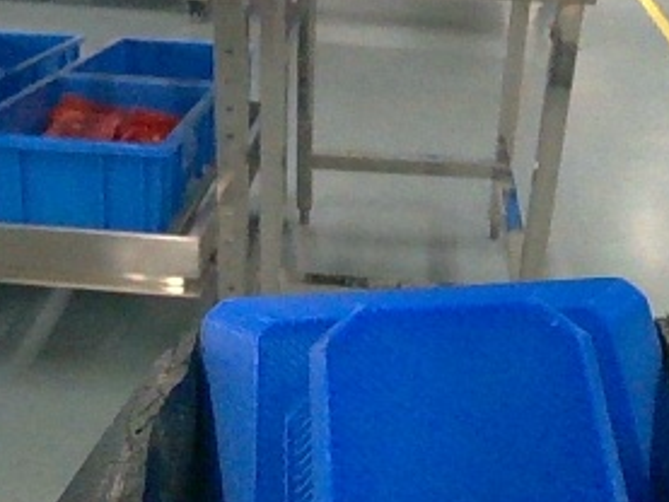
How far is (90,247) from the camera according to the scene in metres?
1.58

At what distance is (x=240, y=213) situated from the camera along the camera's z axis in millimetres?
1701

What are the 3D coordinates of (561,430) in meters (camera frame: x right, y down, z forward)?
(0.018, 0.014, 0.079)

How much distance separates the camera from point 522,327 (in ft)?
0.27

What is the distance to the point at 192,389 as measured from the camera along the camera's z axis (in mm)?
80

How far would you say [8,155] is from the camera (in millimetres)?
1538

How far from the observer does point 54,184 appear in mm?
1554

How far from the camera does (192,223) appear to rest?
5.364 feet

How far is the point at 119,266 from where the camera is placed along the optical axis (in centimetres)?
159.7

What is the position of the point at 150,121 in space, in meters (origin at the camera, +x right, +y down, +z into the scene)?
(-0.358, -0.254, 1.892)

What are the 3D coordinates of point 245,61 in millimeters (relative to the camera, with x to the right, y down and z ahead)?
(-144, -306, 1550)

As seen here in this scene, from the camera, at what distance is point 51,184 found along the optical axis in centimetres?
155.4

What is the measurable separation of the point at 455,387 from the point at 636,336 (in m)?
0.03
